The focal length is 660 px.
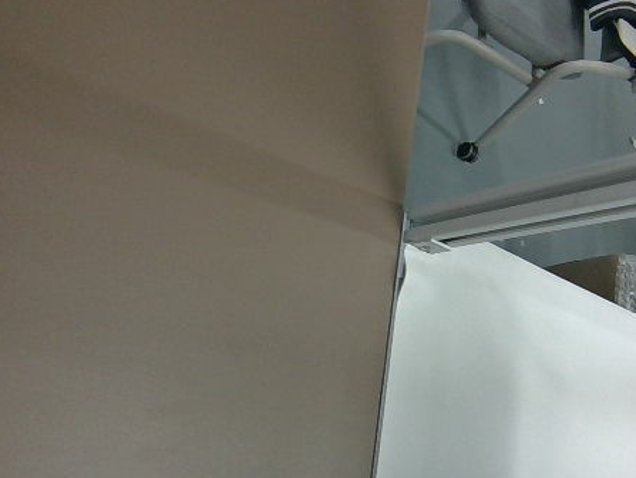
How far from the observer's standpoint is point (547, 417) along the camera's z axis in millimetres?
617

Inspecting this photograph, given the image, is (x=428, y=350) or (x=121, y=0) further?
(x=428, y=350)

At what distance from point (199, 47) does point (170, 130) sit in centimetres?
6.4

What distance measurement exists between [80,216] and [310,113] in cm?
19.1

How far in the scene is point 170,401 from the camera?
387 millimetres

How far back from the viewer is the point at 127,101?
1.325 ft

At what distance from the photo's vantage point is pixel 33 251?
1.170ft

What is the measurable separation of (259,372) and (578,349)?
0.393 meters

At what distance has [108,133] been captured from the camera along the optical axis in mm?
394

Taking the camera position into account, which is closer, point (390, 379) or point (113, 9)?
point (113, 9)

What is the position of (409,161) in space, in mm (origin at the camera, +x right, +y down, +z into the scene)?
(76, -65, 548)

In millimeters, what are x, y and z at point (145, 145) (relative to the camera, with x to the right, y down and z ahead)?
(-104, -56, 406)

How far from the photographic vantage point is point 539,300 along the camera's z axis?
2.095 ft

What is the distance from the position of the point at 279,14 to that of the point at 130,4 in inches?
4.53

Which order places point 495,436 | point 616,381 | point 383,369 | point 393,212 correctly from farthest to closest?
point 616,381 → point 495,436 → point 393,212 → point 383,369

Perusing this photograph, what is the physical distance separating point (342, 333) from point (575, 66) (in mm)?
1291

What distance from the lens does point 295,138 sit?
479 millimetres

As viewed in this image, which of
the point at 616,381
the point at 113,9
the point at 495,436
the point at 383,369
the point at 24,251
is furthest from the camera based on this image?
the point at 616,381

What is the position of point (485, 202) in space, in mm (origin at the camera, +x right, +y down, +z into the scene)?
(123, -27, 479)

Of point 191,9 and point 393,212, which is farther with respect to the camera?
point 393,212

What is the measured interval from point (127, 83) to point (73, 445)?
211 millimetres

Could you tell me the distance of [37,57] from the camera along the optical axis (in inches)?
14.80

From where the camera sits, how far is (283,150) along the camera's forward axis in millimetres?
470
